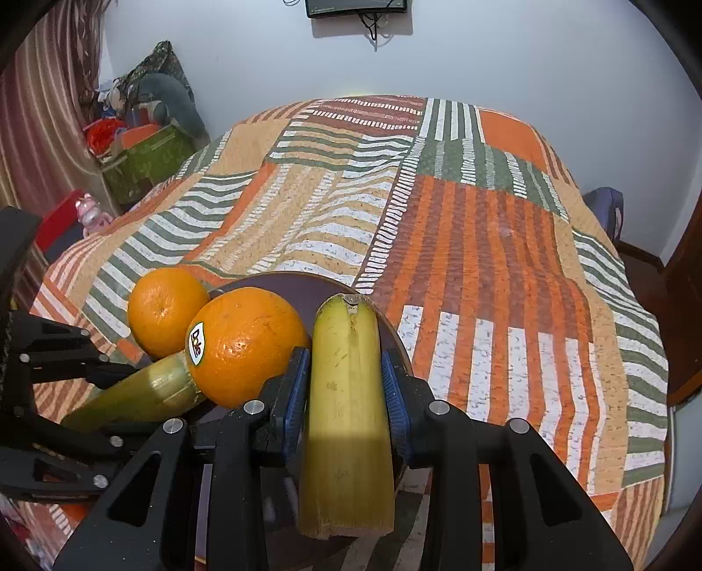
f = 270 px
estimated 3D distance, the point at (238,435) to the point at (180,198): 15.6 inches
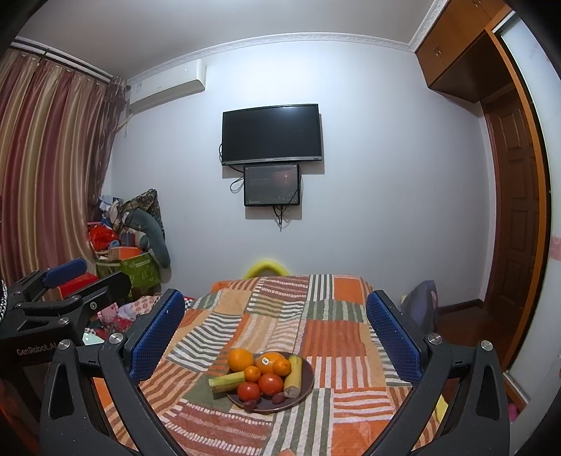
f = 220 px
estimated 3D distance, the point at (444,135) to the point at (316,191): 49.7 inches
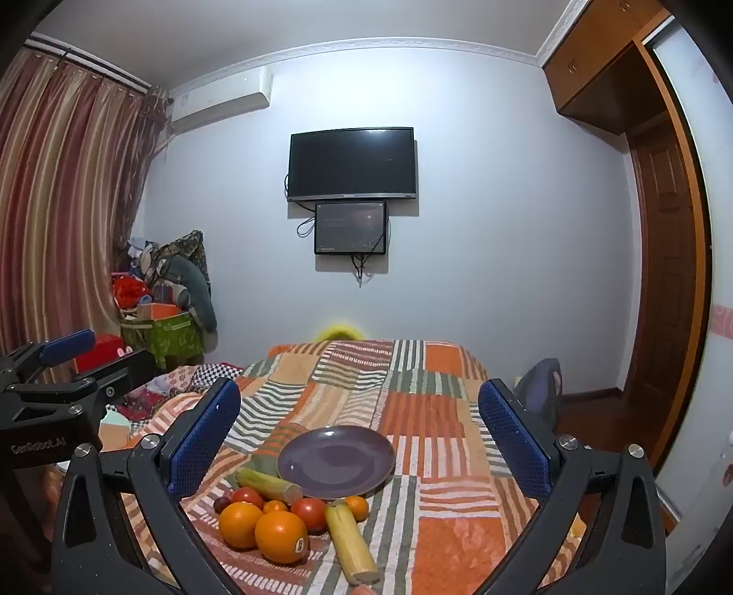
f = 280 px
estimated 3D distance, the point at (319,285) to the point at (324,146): 32.1 inches
